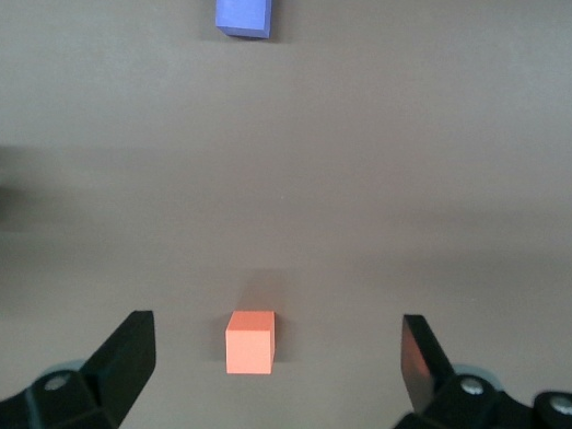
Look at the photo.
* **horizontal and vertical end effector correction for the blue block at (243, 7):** 3 inches left, 8 inches up
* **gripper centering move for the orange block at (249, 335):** 3 inches left, 8 inches down
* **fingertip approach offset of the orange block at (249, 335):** 15 inches
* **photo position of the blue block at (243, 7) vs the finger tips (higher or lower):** higher
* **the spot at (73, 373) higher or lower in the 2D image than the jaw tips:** lower
